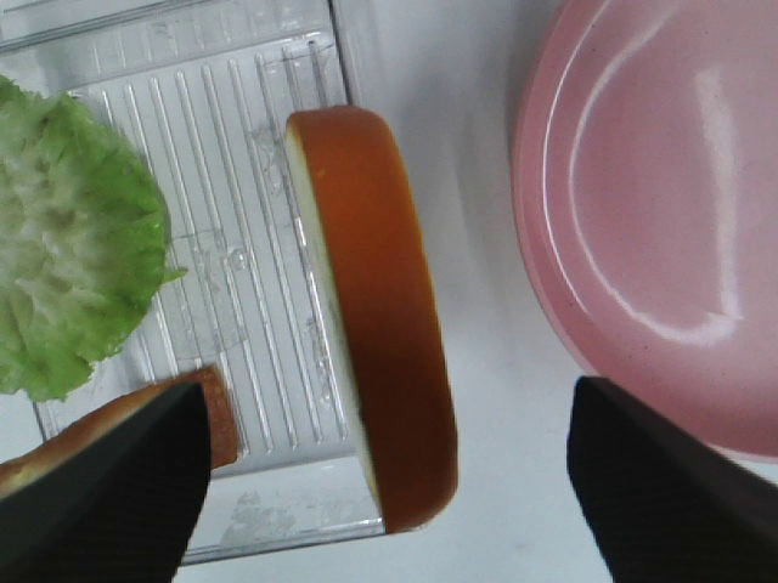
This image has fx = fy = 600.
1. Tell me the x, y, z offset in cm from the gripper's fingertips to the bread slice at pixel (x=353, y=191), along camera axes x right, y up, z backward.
(-0.6, 4.6, 0.8)
